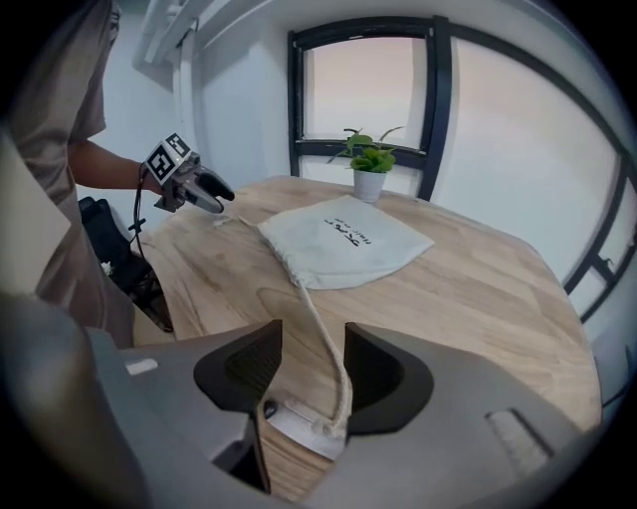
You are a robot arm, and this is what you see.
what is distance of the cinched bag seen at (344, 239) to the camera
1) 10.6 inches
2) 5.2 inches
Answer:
1
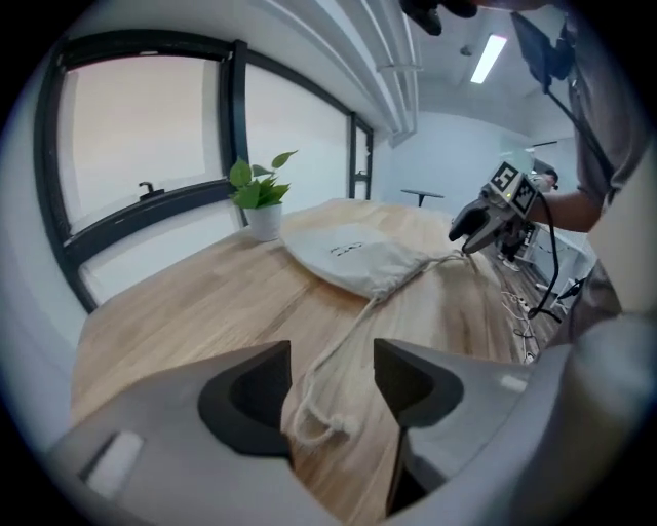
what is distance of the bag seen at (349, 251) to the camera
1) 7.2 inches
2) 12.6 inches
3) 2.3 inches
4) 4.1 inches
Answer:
2
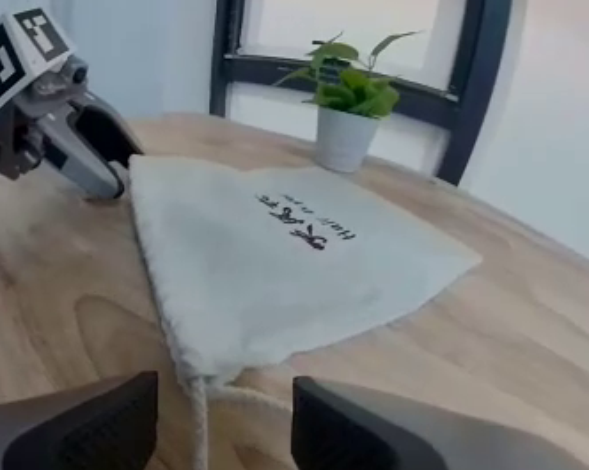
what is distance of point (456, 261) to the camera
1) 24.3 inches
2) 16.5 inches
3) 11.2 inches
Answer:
3
